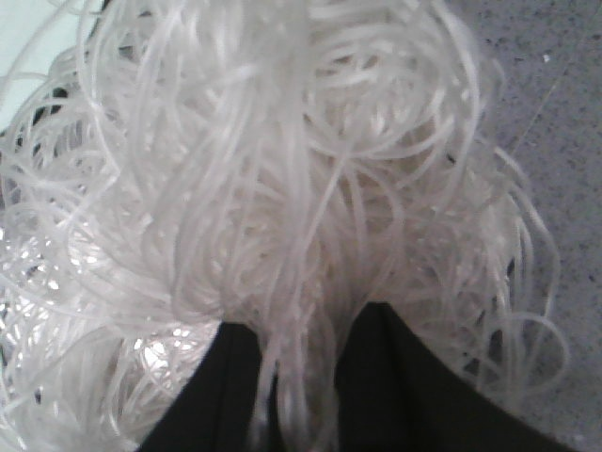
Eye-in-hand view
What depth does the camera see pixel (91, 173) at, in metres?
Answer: ~0.137 m.
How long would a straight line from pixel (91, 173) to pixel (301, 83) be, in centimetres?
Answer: ~6.8 cm.
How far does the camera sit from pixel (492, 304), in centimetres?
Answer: ~19.2 cm.
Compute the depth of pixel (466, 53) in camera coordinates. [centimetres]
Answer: ~14.0 cm.
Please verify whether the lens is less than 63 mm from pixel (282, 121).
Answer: No.
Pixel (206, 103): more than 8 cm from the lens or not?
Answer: Yes.
